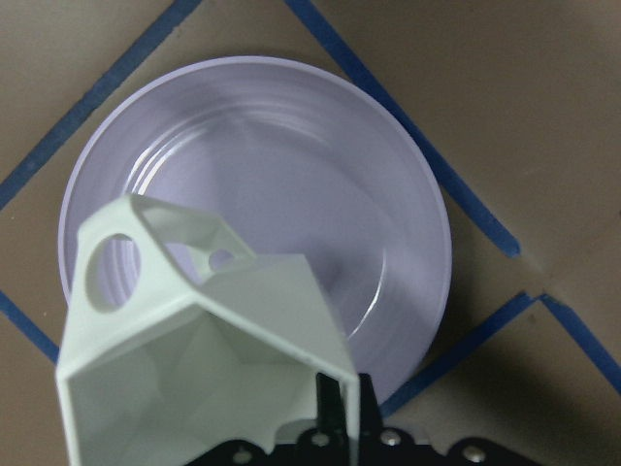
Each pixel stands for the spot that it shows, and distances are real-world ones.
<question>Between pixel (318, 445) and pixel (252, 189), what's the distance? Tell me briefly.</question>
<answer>Pixel (318, 445) and pixel (252, 189) sit about 15.5 centimeters from each other.</answer>
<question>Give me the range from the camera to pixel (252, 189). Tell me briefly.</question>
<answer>The camera is separated from pixel (252, 189) by 24.1 centimeters.</answer>
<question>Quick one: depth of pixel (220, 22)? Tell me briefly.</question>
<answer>Judging by eye, pixel (220, 22) is 23.0 centimeters from the camera.</answer>
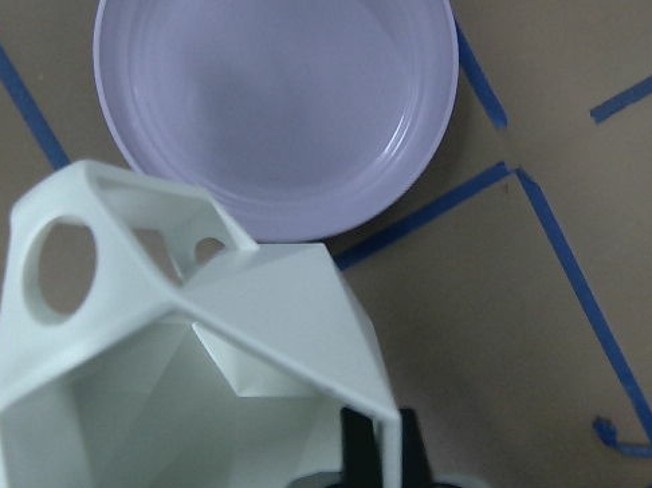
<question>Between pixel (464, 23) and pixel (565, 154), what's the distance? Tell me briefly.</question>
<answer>Pixel (464, 23) and pixel (565, 154) sit about 10.4 centimeters from each other.</answer>
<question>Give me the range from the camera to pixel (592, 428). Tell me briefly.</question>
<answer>The camera is separated from pixel (592, 428) by 40.9 centimeters.</answer>
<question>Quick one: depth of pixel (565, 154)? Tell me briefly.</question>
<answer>Judging by eye, pixel (565, 154) is 38.6 centimeters from the camera.</answer>
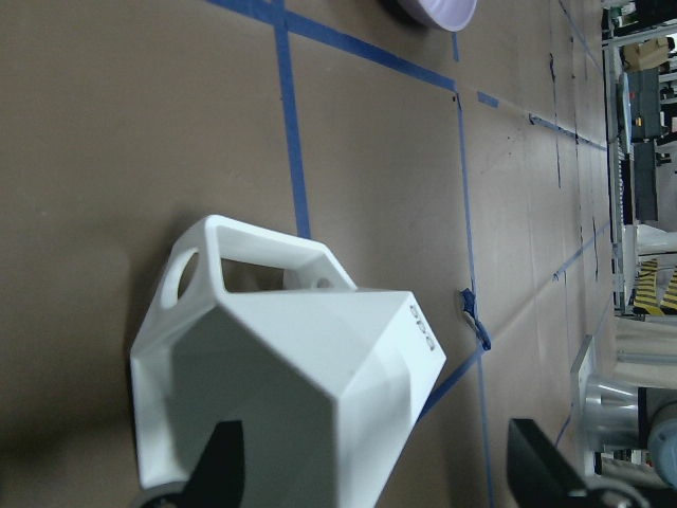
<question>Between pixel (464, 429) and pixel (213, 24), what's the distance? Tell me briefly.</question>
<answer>Pixel (464, 429) and pixel (213, 24) sit about 36.1 centimeters from each other.</answer>
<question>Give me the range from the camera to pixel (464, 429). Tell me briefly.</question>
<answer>The camera is separated from pixel (464, 429) by 41.5 centimeters.</answer>
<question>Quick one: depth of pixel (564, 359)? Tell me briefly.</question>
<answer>Judging by eye, pixel (564, 359) is 82.1 centimeters from the camera.</answer>
